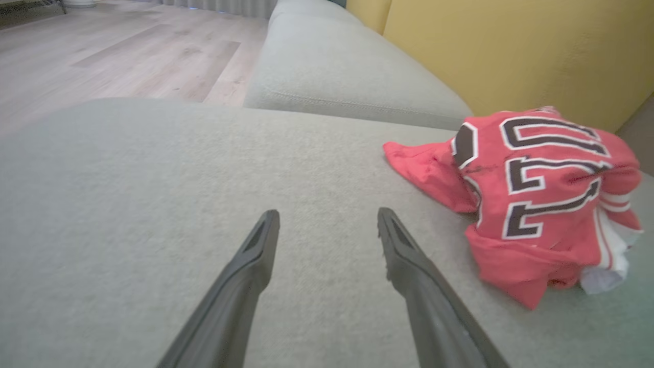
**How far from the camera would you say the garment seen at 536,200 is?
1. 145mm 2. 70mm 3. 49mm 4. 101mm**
1

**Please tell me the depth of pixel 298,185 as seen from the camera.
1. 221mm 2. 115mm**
1

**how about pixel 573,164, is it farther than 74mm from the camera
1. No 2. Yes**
2

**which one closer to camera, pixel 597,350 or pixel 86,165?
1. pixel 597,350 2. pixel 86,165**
1

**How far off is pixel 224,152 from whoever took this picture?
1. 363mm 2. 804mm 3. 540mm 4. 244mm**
4

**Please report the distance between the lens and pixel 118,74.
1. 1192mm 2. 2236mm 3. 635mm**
1

